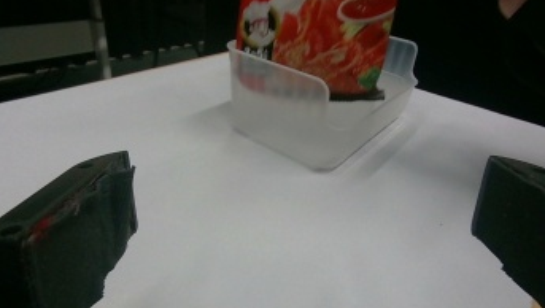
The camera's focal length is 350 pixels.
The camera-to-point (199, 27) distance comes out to 1.736 metres.
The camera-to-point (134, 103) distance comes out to 0.411 metres.
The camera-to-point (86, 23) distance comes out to 1.648 metres.
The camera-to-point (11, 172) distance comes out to 0.282 metres.
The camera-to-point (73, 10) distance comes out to 1.792 metres.
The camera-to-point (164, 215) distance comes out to 0.259 metres.
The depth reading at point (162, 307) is 0.197 metres.
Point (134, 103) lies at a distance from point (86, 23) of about 1.545 metres.
